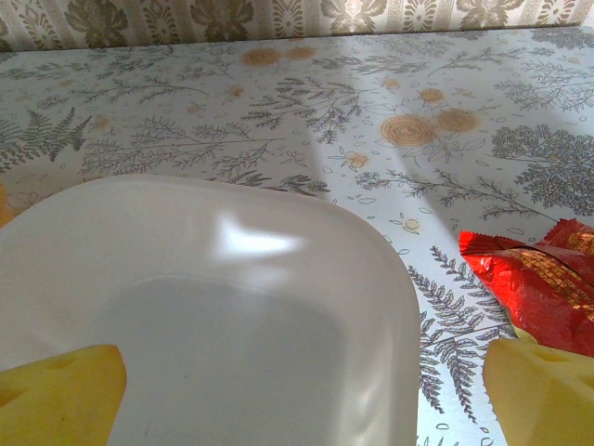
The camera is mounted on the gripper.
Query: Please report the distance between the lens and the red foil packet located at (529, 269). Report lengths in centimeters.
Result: Approximately 15.8cm
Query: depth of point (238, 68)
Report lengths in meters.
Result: Approximately 0.355m
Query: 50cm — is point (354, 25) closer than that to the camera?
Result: Yep
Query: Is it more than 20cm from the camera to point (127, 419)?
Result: Nope
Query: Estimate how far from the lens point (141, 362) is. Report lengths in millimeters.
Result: Approximately 167mm
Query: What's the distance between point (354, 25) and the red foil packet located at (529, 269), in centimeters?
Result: Approximately 33.8cm
